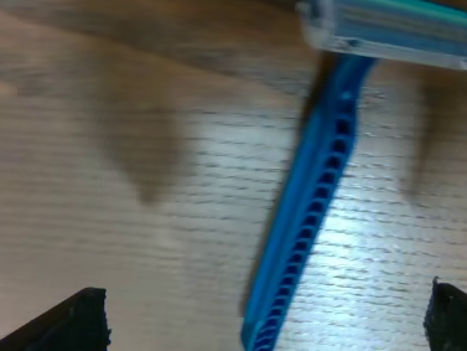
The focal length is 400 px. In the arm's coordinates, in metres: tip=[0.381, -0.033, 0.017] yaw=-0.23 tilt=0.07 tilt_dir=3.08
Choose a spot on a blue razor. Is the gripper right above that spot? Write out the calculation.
Blue razor: at (320, 194)
Where the gripper would land: (261, 241)
Gap right in the picture ≈ 0.015 m
Gap up in the picture ≈ 0.019 m
Picture right, in the arm's axes = (cos(yaw), sin(yaw)) = (cos(-0.23), sin(-0.23)) = (0.974, -0.228)
Picture up, in the arm's axes = (-sin(yaw), cos(yaw)) = (0.228, 0.974)
Move = gap right × picture right + gap up × picture up = 0.015 × (0.974, -0.228) + 0.019 × (0.228, 0.974) = (0.019, 0.015) m
New position = tip + move = (0.381, -0.033) + (0.019, 0.015) = (0.400, -0.018) m
Distance to move = √(0.019² + 0.015²) = 0.024 m
Lined up (within 0.02 m)? 0.024 ≥ 0.02, so no
